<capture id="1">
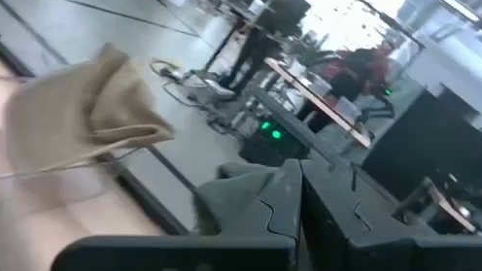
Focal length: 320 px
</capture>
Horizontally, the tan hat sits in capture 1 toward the left.
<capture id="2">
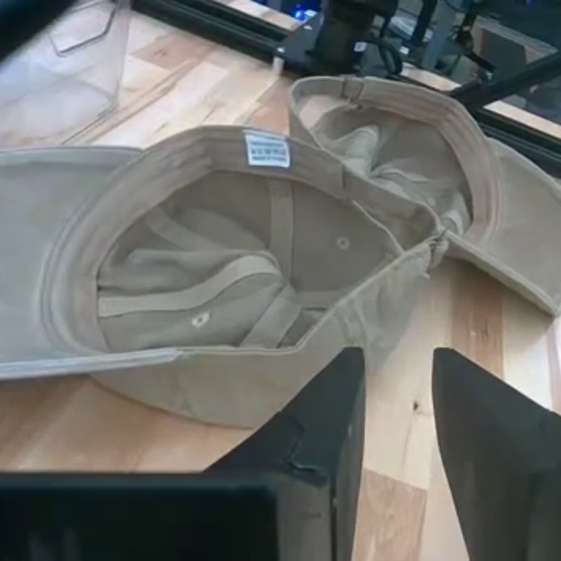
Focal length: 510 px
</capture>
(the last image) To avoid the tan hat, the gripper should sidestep left.
